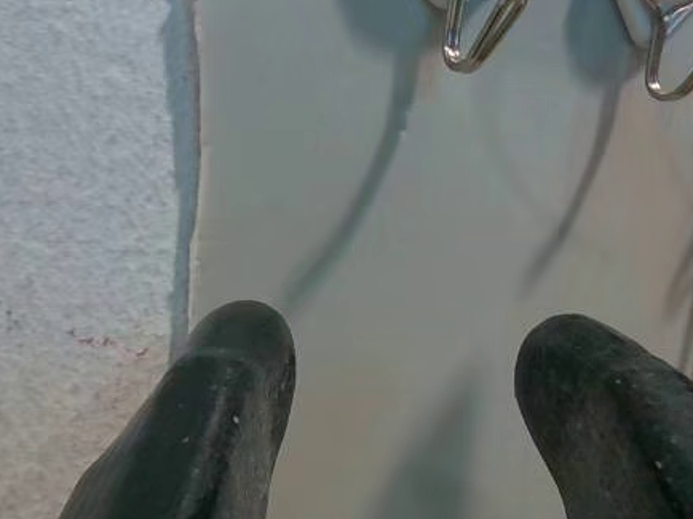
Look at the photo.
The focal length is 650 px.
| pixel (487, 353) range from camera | 17.1 centimeters |
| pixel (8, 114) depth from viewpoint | 11.1 centimeters |
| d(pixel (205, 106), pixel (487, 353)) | 9.6 centimeters |
